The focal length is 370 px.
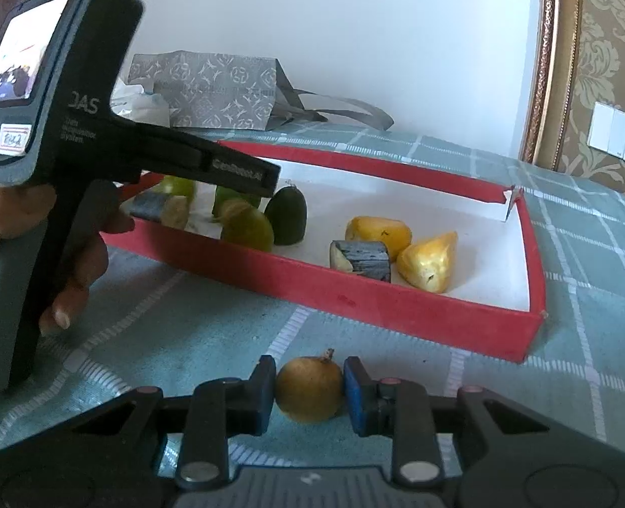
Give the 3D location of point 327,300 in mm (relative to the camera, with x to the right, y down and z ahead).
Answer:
(8, 25, 205)

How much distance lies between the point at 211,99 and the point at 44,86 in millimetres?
512

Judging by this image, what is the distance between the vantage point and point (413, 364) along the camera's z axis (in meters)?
0.182

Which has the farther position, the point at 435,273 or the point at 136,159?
the point at 435,273

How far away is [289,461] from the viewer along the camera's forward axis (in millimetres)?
132

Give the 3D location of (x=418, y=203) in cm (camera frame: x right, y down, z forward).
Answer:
(9.9, -4.8, 34.2)

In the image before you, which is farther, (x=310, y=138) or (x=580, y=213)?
(x=310, y=138)

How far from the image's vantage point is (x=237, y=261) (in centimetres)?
21.5

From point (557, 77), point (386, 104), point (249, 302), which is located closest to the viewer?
point (249, 302)

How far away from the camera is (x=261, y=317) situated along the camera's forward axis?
0.208 metres

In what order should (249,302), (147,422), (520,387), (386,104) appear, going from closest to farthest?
(147,422), (520,387), (249,302), (386,104)

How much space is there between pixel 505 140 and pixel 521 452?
79.4 cm

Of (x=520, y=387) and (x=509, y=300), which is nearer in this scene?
(x=520, y=387)

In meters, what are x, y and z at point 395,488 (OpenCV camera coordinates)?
(0.014, 0.038, 0.051)

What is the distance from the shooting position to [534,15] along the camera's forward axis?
20.33 inches

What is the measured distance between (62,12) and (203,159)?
0.097 m

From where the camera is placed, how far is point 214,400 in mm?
80

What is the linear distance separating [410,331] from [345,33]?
28.99 inches

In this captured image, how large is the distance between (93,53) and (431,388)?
0.204 m

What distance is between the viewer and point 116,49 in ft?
0.370

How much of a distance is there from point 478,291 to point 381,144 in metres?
0.353

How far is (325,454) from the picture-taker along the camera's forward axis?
0.135 meters

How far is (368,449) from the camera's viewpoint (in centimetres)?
13.8
